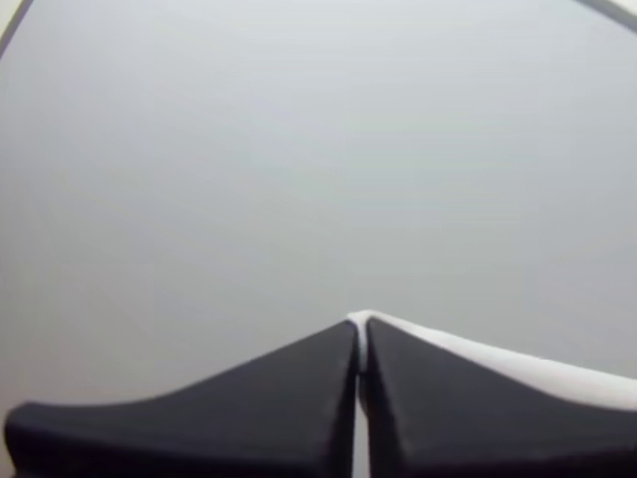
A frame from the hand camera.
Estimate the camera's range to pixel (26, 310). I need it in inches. 21.4 inches.
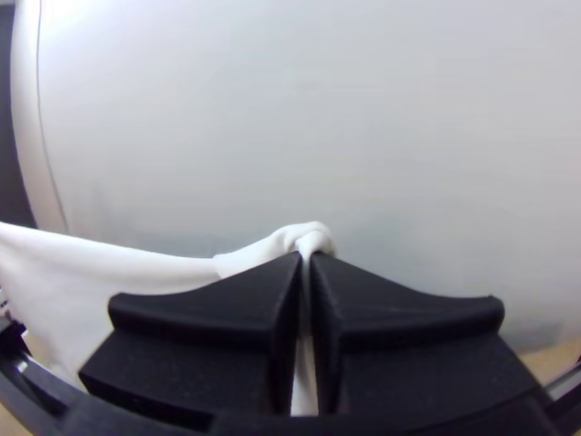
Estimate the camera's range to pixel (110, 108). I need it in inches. 19.1 inches.
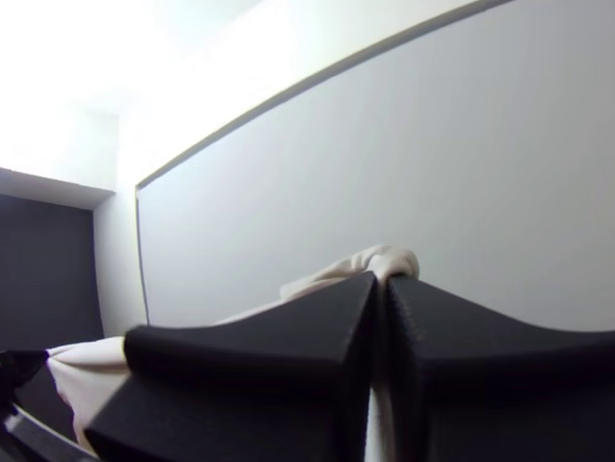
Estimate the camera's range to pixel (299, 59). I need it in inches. 33.3 inches.
